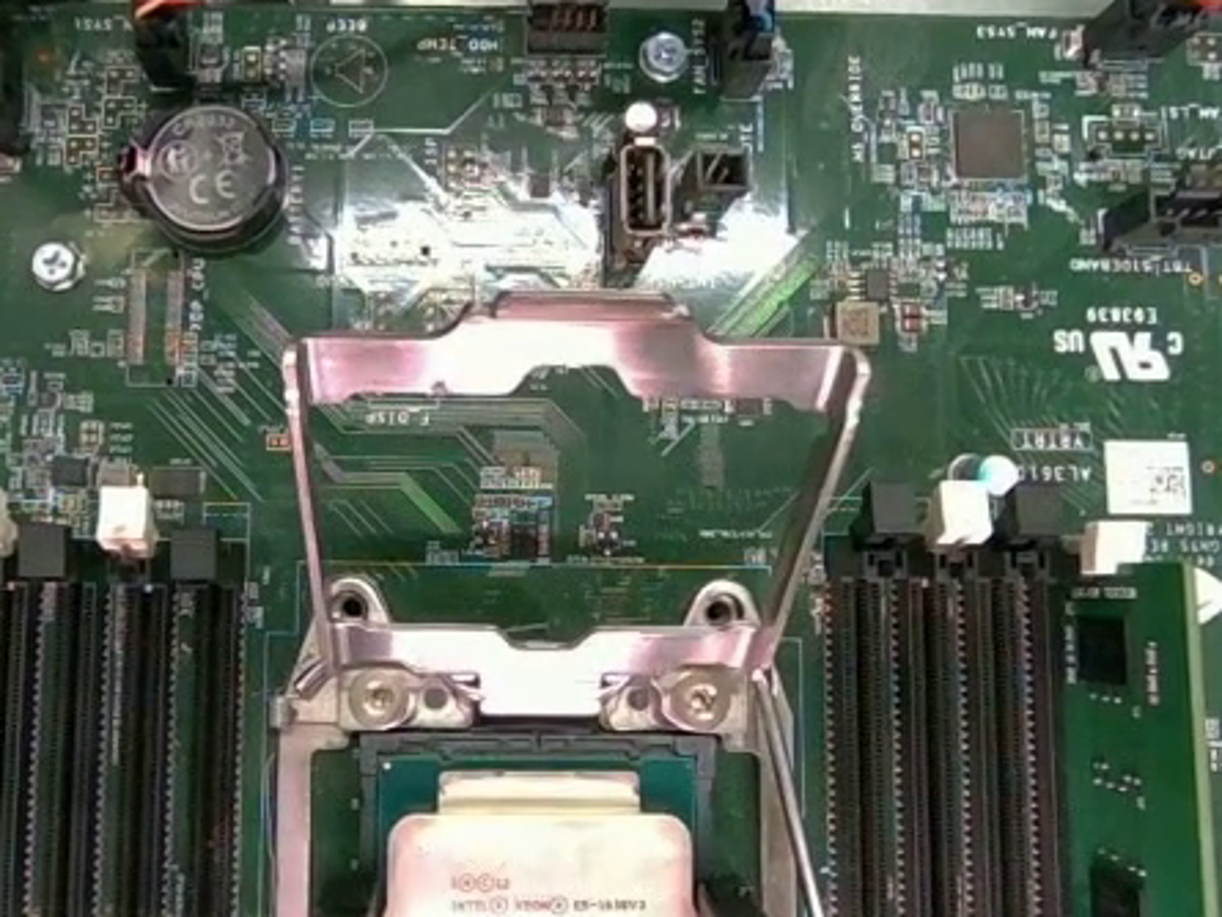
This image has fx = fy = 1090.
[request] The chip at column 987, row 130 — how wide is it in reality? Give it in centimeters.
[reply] 1.1cm
